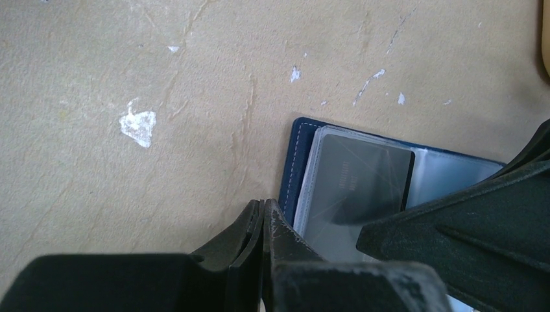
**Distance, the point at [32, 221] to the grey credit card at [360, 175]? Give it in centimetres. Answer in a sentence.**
The vector from the point at [32, 221] to the grey credit card at [360, 175] has a length of 16.6 cm.

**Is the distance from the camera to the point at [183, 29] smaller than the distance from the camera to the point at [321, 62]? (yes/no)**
Yes.

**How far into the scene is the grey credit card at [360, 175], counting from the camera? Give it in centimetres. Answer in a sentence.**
As far as I can tell, the grey credit card at [360, 175] is 16.5 cm from the camera.

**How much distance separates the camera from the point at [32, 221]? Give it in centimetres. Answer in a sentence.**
Looking through the camera, the point at [32, 221] is about 12.5 cm away.

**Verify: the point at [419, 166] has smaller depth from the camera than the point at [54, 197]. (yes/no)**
No.

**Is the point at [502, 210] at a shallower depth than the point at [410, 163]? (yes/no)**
Yes.

